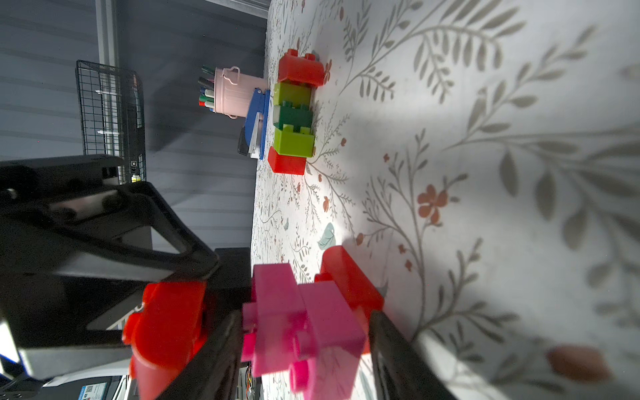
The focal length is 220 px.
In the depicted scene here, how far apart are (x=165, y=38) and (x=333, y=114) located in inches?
25.35

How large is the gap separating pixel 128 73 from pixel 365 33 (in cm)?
61.7

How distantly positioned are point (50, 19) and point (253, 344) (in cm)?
81.1

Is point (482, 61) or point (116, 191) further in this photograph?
point (116, 191)

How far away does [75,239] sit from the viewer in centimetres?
9.5

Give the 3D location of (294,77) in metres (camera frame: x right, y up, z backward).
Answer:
(-0.013, 0.093, -0.188)

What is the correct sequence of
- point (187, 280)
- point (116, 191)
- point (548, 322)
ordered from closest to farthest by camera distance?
1. point (548, 322)
2. point (187, 280)
3. point (116, 191)

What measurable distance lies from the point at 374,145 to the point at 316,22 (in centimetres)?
15.6

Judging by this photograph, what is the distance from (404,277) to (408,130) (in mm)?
56

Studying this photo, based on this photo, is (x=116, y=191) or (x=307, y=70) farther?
(x=307, y=70)

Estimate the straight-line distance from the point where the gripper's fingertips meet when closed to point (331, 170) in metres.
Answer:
0.099

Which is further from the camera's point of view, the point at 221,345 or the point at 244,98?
the point at 244,98

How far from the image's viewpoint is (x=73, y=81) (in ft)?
1.765

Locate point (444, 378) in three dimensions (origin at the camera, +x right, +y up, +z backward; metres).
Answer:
(0.044, -0.055, -0.073)

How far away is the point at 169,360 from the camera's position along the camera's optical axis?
0.238ft

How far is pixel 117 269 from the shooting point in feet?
0.313

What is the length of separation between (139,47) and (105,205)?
65.0 cm

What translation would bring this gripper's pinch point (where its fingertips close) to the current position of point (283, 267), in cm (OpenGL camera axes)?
(-1.4, 1.7, -2.0)

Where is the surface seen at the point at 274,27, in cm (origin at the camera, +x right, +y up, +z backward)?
(-7.1, 31.3, -44.6)

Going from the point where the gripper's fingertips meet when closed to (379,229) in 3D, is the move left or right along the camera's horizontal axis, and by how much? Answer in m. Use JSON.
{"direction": "right", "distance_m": 0.033}

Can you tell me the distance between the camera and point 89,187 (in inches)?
4.54

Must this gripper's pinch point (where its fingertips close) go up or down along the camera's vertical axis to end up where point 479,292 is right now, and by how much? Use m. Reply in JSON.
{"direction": "up", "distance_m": 0.025}

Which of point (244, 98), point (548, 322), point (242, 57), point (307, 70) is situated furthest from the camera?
point (242, 57)

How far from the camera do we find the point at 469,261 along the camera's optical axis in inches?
2.64

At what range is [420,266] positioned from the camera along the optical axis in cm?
8.4

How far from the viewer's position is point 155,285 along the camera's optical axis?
96 mm

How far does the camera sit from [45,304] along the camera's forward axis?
0.333 feet
